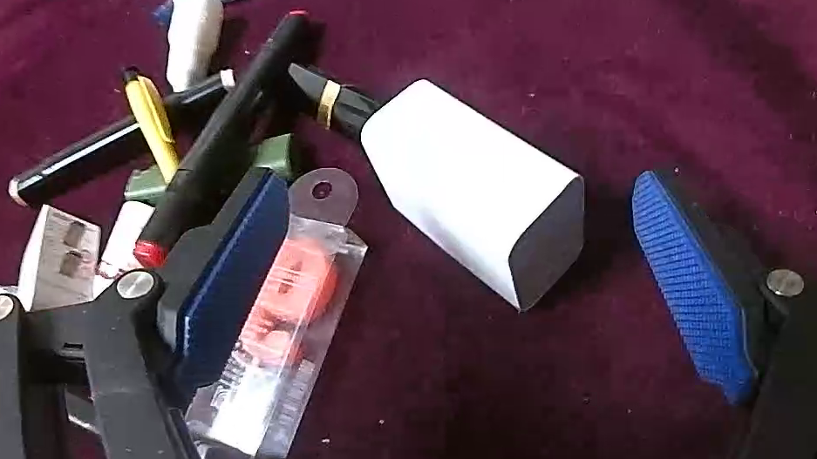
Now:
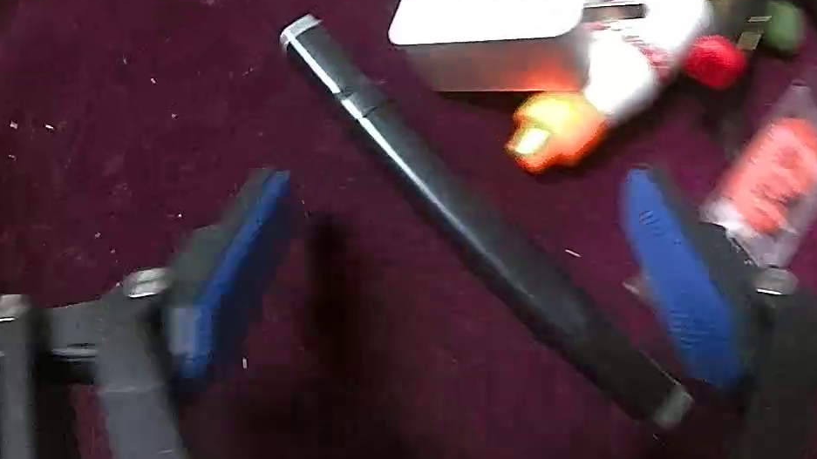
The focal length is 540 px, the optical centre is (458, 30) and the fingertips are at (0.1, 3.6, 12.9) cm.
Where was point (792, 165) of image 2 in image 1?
[276, 293]
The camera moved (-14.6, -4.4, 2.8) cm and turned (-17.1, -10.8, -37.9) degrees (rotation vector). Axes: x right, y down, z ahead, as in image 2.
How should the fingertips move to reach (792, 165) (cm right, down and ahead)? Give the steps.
In image 1: (276, 293)
Lens distortion: too large to triangulate
Depth ≈ 13.7 cm
Right of the camera ≈ 10.1 cm
Down from the camera ≈ 4.1 cm
From the fingertips = (right, down, depth) - fingertips = (10.1, 4.1, 13.7) - (0.1, 3.6, 12.9) = (10.0, 0.5, 0.8) cm
Is that point where the fingertips would close? no
